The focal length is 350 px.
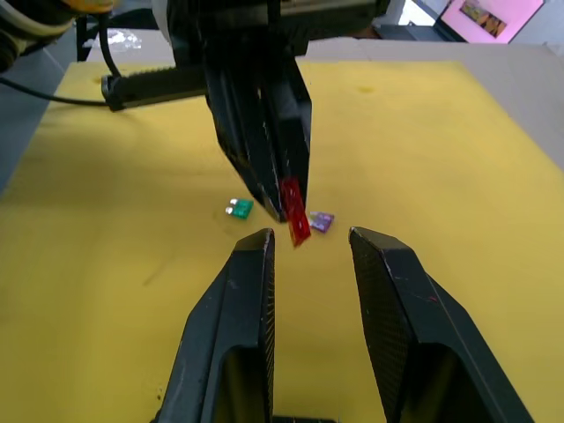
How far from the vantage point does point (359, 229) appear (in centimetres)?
10.2

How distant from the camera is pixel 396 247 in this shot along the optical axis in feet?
0.257

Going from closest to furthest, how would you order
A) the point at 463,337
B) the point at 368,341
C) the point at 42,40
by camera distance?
the point at 463,337
the point at 368,341
the point at 42,40

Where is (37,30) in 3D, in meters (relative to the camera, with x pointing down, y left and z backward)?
(-0.118, 0.161, -0.225)

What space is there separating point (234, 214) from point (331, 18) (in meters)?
0.166

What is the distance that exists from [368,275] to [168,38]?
0.125 m

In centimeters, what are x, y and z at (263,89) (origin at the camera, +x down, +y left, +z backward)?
(-4.2, 0.7, -12.1)

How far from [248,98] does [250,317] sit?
3.20 inches

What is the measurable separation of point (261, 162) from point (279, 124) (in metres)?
0.014

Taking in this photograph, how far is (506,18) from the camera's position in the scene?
0.964m

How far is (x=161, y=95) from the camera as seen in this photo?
0.141m

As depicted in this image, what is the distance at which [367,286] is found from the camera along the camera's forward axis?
0.087 meters

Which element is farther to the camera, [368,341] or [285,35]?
[285,35]

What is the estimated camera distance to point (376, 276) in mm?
77

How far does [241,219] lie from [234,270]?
19.4 centimetres

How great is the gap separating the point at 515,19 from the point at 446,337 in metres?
1.205

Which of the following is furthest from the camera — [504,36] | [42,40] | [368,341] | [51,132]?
[504,36]

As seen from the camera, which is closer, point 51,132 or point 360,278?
point 360,278

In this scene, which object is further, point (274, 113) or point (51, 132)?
point (51, 132)

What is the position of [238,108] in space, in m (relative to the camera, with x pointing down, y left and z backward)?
(-0.034, 0.015, -0.119)

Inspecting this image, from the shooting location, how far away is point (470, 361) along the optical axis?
0.058m

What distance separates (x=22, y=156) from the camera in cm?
29.5

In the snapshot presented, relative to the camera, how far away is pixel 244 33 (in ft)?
0.408
